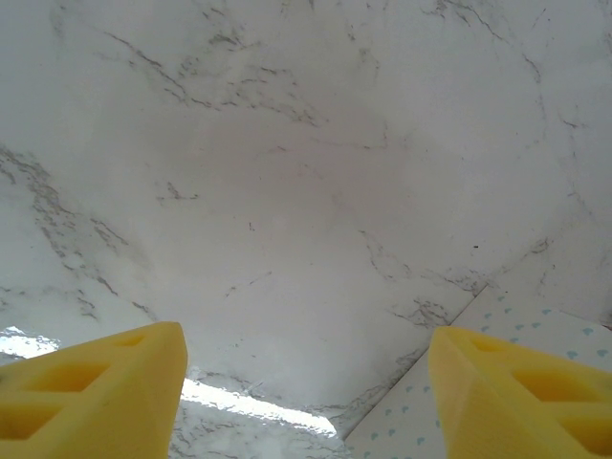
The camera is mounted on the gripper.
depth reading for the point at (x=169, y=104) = 14cm
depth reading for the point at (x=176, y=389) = 9cm
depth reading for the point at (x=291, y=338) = 16cm
